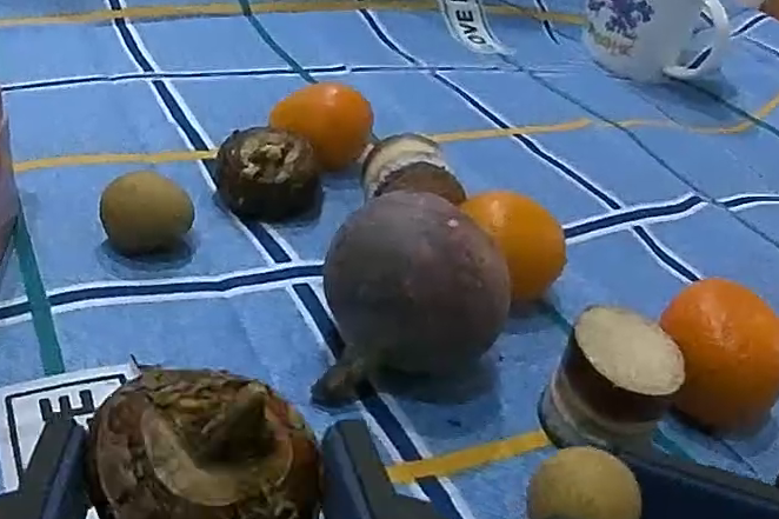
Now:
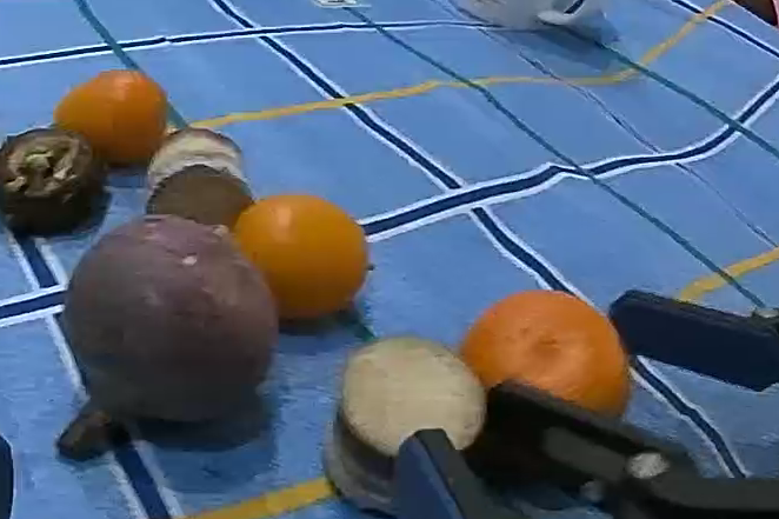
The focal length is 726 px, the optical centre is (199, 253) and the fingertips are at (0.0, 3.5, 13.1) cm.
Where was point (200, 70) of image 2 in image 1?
[380, 95]
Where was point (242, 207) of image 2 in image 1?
[459, 201]
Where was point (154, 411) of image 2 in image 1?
[404, 362]
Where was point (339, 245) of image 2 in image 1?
[545, 237]
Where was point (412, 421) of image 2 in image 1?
[637, 371]
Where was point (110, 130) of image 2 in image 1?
[324, 133]
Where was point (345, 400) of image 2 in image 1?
[581, 351]
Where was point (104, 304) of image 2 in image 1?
[383, 254]
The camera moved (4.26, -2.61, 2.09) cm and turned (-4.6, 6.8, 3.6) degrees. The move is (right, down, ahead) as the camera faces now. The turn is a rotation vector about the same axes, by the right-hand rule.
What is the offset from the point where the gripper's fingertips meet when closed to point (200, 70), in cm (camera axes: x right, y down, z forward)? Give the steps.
Same point in image 1: (380, 95)
Lens distortion: too large to triangulate
Depth: about 32.1 cm
Right of the camera: about 0.1 cm
Down from the camera: about -8.3 cm
From the fingertips = (right, down, depth) - fingertips = (0.1, -8.3, 32.1) - (0.0, 3.5, 13.1) = (0.1, -11.8, 19.0) cm
If I closed now, would that point be between the fingertips? no
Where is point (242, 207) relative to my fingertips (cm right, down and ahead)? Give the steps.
Same point in image 1: (459, 201)
Lens distortion: too large to triangulate
Depth: about 20.7 cm
Right of the camera = (x - centre x) * depth / focal length = (242 - 199) * 20.7 / 726 = 1.2 cm
Down from the camera = (y - centre y) * depth / focal length = (207 - 253) * 20.7 / 726 = -1.3 cm
From the fingertips = (right, down, depth) - fingertips = (1.2, -1.3, 20.7) - (0.0, 3.5, 13.1) = (1.2, -4.8, 7.6) cm
If I closed now, would that point be between the fingertips? no
